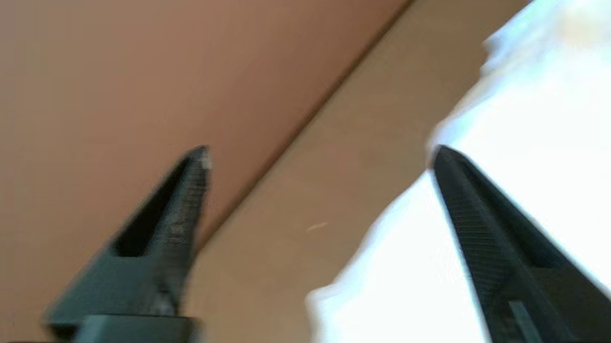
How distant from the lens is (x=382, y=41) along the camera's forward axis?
1.641 meters

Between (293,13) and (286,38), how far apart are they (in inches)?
3.61

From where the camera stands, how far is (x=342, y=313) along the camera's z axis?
1.563ft

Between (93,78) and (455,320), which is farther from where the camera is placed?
(93,78)

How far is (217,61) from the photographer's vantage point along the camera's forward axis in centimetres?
107.7

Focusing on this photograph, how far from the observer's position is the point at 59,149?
82.9 centimetres

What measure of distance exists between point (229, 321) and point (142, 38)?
2.757 feet

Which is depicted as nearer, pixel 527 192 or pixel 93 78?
pixel 527 192

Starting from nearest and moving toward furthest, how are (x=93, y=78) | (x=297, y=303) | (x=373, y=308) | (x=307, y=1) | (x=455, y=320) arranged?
(x=455, y=320), (x=373, y=308), (x=93, y=78), (x=297, y=303), (x=307, y=1)

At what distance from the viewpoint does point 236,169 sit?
1.285m

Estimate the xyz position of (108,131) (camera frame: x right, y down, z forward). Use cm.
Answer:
(-52.8, -10.8, 90.6)

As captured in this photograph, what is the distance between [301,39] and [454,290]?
1149 millimetres

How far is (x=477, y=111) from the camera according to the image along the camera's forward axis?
554 millimetres

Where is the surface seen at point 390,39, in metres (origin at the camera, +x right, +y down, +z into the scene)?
(0.392, -0.617, 1.635)

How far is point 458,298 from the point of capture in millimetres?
362

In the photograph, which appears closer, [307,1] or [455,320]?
[455,320]

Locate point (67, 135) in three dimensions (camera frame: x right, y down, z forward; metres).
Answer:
(-0.592, -0.090, 0.832)

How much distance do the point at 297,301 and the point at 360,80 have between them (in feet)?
3.161

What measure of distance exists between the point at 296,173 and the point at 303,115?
11.35 inches

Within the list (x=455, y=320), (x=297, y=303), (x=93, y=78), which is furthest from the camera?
(x=297, y=303)

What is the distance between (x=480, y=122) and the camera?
20.57 inches

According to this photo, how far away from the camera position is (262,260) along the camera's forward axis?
1.136 meters

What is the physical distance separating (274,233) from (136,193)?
1.500ft
